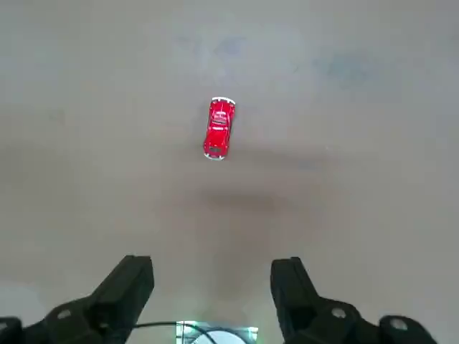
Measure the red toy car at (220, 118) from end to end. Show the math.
Actual size ≈ 11.5 cm
Edges: (213, 159), (224, 97)
Size in the image = √((224 - 213)² + (159 - 97)²) = 63 px
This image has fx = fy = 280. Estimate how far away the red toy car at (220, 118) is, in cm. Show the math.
Depth = focal length · actual size / size in the image = 280 · 11.5 / 63 = 51.1 cm
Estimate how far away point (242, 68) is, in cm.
49.5
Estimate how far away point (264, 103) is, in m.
0.510
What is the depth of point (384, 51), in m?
0.477
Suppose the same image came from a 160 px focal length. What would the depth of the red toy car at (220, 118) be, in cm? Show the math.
Depth = focal length · actual size / size in the image = 160 · 11.5 / 63 = 29.2 cm
